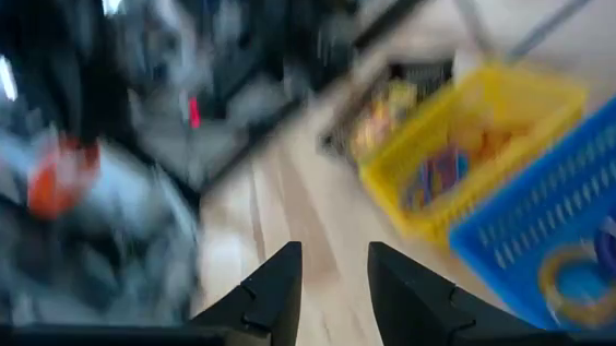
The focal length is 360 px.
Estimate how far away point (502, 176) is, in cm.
25.0
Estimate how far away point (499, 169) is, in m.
0.24
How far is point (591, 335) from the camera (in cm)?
3.5
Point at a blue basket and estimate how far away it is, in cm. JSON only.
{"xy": [579, 186], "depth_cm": 23.2}
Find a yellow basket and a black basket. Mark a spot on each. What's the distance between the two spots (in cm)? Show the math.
Yellow basket: at (504, 94), depth ≈ 32.1 cm
Black basket: at (428, 73), depth ≈ 40.4 cm
Offset across the image ≈ 6.1 cm
Depth offset = 40.4 - 32.1 = 8.3 cm
Total distance = √(offset across the image² + depth offset²) = √(6.1² + 8.3²) = 10.3 cm
